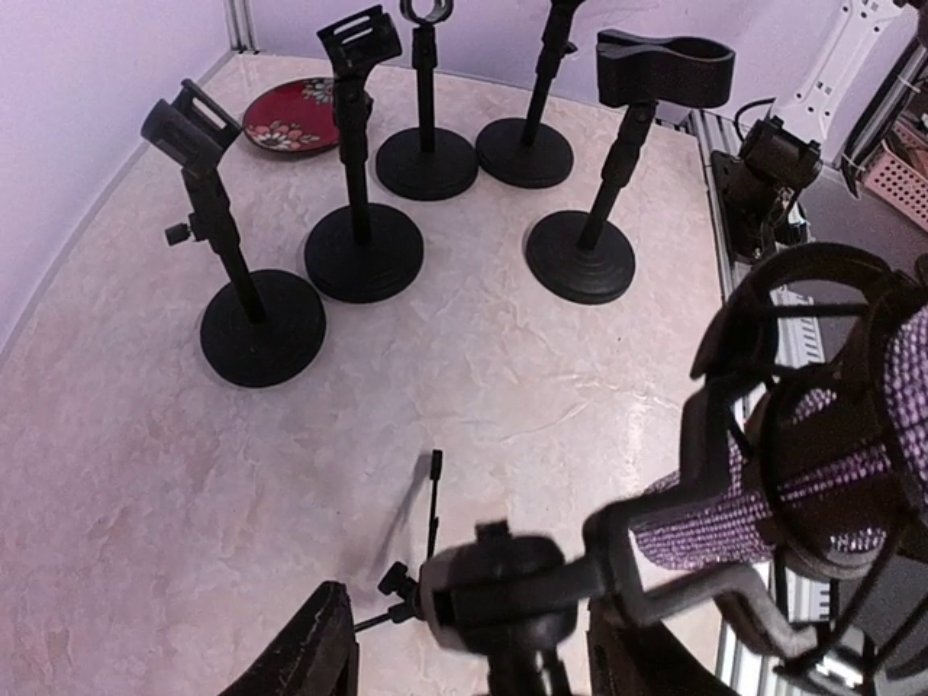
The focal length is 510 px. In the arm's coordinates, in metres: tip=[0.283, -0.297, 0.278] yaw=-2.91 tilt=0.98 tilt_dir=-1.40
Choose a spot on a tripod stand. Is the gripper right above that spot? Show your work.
Tripod stand: pixel (263, 329)
Spot straight below the gripper: (471, 602)
Gap right in the image ≈ -0.148 m
Gap up in the image ≈ 0.219 m
Image right, in the arm's axes = (cos(yaw), sin(yaw)) = (cos(-2.91), sin(-2.91)) = (-0.973, -0.230)
Image up, in the arm's axes = (-sin(yaw), cos(yaw)) = (0.230, -0.973)
Move = gap right × image right + gap up × image up = -0.148 × (-0.973, -0.230) + 0.219 × (0.230, -0.973) = (0.194, -0.179) m
Goal = tip + move = (0.283, -0.297) + (0.194, -0.179) = (0.477, -0.476) m
Distance to move = √(0.194² + (-0.179)²) = 0.264 m
Lined up (within 0.02 m)? 0.264 ≥ 0.02, so no
